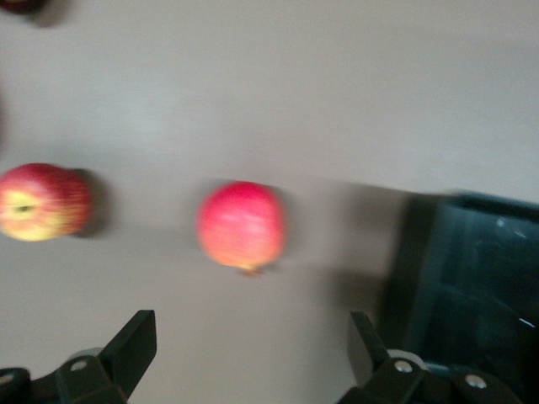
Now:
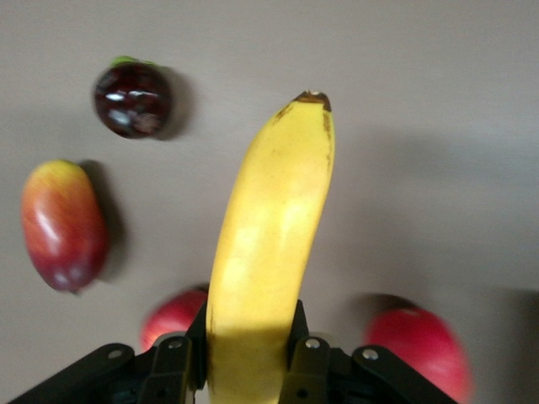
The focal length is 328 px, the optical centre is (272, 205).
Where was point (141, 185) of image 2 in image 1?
[15, 69]
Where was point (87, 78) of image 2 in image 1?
out of view
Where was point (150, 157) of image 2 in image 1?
[25, 43]
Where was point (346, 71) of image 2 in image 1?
out of view
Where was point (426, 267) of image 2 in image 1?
[266, 154]
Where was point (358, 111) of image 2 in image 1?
[210, 12]
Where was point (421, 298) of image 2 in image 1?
[263, 184]
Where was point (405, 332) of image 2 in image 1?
[229, 189]
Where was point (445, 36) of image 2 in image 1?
out of view
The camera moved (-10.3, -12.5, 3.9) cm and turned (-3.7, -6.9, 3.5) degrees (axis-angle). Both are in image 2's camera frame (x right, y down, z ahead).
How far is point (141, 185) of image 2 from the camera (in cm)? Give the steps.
Match in image 1: (15, 69)
Lens distortion: small
With the camera's turn undone = (15, 69) rotated by (3.7, 6.9, -3.5) degrees = (60, 70)
Shift in y = 70 - 185 = -115 px
Pixels from centre = 70 - 205 = -135 px
Depth = (focal length × move down - pixels from centre × move ahead) / shift = (328 × (-12.5) - (-135) × 3.9) / (-115) = (-4100 - (-526.5)) / (-115) = -3573.5 / (-115) = 31.1 cm
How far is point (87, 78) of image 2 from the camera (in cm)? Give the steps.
Match in image 1: out of view, so can't triangulate
Depth by eye ≈ 29.4 cm
